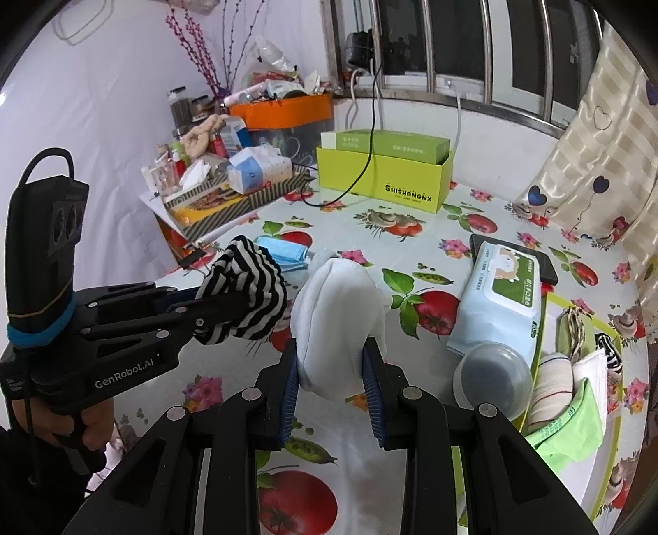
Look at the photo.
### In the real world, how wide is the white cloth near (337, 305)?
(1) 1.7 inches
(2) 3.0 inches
1

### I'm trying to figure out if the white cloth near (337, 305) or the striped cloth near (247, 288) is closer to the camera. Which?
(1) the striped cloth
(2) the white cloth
2

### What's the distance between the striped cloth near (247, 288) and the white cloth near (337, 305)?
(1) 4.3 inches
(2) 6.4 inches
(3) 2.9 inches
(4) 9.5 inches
3

